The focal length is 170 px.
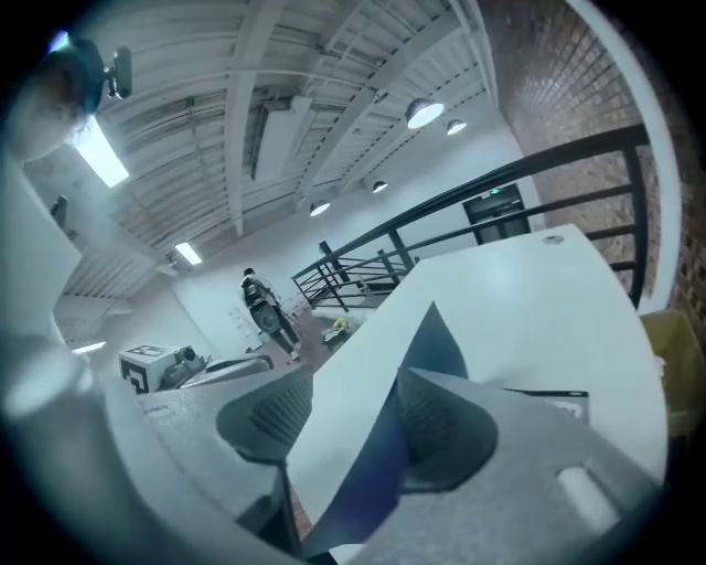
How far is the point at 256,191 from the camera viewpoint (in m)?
3.002

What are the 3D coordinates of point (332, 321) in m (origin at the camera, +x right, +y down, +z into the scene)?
(-0.373, 0.643, 2.789)

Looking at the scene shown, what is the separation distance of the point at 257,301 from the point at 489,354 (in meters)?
2.285

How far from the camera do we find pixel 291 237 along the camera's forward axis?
461.8cm

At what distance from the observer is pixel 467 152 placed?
3.607 meters

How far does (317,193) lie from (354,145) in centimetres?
223.6

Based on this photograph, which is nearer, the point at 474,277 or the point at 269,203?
the point at 474,277

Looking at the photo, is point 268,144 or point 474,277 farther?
point 268,144

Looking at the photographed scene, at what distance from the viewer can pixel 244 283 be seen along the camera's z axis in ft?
6.659

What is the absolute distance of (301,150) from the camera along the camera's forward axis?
259.7 cm

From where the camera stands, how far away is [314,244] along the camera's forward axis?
4.988 meters

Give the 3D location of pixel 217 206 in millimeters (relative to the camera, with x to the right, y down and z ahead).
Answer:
(-2657, -1499, 2552)

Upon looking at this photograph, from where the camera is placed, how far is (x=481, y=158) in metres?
3.443

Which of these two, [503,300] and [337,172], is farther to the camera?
[337,172]

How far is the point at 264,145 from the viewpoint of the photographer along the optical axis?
5.267ft

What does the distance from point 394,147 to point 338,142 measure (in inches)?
129.07

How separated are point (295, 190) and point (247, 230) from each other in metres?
1.670

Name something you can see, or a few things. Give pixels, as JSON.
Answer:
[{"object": "cover", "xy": [370, 443]}]
